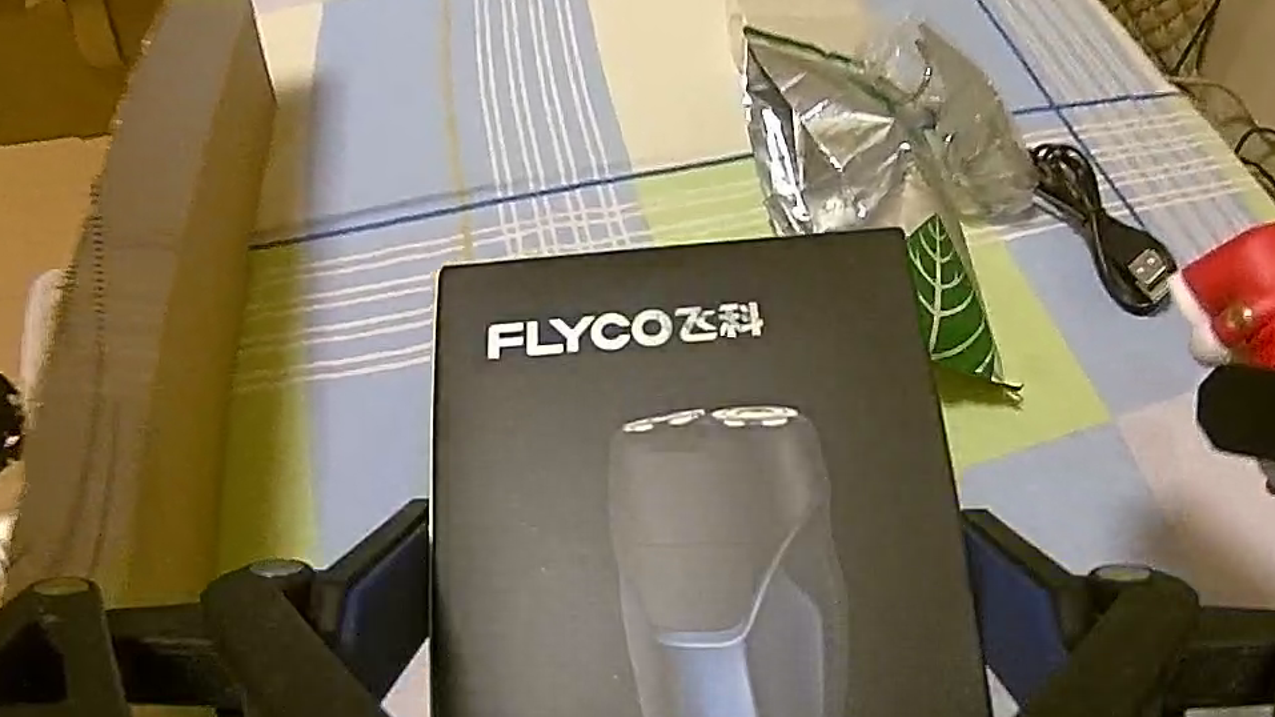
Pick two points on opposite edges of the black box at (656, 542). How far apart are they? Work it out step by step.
Real size ≈ 7.5 cm
Edges: (434, 560), (957, 519)
Size in the image = √((957 − 434)² + (560 − 519)²) = 525 px
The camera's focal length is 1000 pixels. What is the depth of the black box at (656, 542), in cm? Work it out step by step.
Depth = focal length × real size ÷ size in the image = 1000 × 7.5 ÷ 525 = 14.3 cm
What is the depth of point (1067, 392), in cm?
36.9
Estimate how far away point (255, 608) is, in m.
0.090
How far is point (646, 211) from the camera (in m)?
0.419
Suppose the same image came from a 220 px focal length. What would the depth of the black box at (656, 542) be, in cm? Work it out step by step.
Depth = focal length × real size ÷ size in the image = 220 × 7.5 ÷ 525 = 3.1 cm
